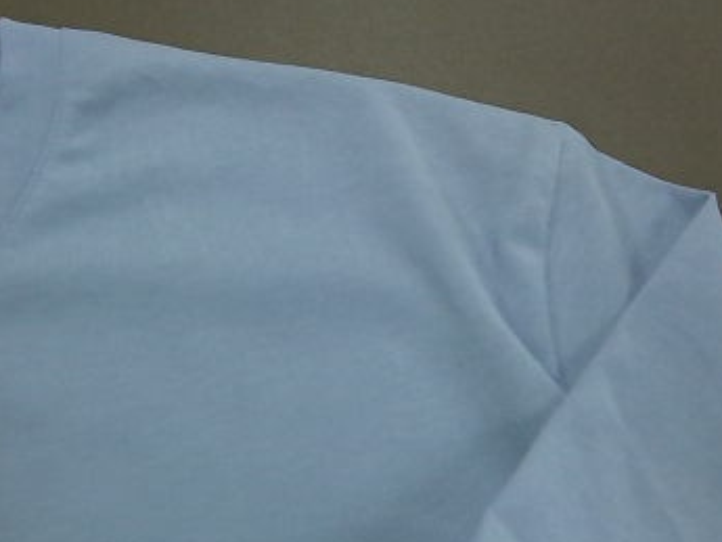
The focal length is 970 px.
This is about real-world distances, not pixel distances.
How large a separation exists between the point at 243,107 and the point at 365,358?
0.09 metres

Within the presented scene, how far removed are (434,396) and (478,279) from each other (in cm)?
3.6

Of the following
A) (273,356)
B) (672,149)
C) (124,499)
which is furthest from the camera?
(672,149)

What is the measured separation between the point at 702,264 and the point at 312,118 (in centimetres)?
11.5

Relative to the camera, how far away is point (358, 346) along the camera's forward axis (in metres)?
0.25

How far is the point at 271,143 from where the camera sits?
273 millimetres

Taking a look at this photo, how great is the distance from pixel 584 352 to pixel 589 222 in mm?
40

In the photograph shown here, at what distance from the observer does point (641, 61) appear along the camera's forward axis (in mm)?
300

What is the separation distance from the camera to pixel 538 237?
266mm

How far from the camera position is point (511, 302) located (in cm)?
25.5

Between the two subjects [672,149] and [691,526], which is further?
[672,149]

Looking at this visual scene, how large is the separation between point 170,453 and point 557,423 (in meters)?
0.09

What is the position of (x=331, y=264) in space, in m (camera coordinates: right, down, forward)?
(-0.008, -0.002, 0.256)

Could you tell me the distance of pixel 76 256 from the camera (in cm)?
25.0

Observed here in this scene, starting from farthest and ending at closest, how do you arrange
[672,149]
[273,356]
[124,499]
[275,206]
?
[672,149] > [275,206] > [273,356] > [124,499]

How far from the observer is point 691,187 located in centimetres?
27.8

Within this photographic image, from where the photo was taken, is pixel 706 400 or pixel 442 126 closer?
pixel 706 400

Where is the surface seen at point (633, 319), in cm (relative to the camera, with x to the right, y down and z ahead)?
(7.1, 1.2, 25.6)

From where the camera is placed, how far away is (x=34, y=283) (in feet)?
0.81

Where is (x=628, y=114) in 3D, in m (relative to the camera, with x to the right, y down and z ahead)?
(0.079, -0.047, 0.289)

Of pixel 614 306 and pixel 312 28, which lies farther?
pixel 312 28

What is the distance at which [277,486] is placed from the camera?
226 mm

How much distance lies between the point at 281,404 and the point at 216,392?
16mm
